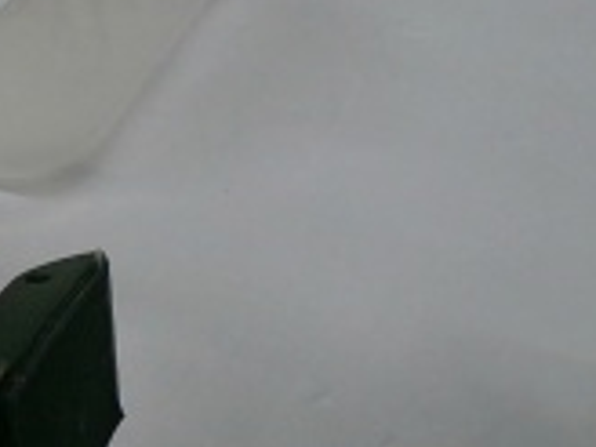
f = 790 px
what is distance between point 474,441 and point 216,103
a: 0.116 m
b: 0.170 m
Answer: a
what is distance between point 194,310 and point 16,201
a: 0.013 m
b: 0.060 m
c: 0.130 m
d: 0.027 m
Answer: b
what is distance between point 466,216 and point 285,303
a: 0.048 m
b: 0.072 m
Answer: a
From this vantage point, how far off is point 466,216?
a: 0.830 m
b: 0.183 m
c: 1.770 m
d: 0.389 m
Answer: b
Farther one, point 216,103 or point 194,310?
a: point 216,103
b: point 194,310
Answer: a
